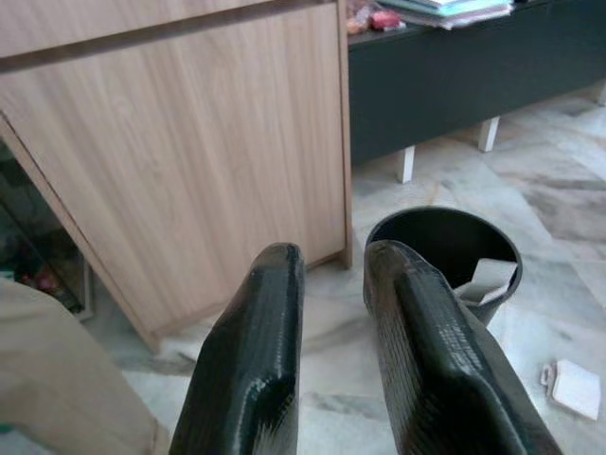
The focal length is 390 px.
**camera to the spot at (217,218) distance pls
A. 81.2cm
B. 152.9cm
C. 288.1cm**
A. 81.2cm

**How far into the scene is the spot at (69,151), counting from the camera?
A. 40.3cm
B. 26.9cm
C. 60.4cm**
C. 60.4cm

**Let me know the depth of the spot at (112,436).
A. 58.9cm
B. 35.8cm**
A. 58.9cm

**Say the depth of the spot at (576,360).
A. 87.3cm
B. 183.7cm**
A. 87.3cm

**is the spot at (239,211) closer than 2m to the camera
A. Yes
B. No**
A. Yes

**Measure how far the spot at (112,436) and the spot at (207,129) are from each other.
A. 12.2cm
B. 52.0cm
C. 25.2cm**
B. 52.0cm

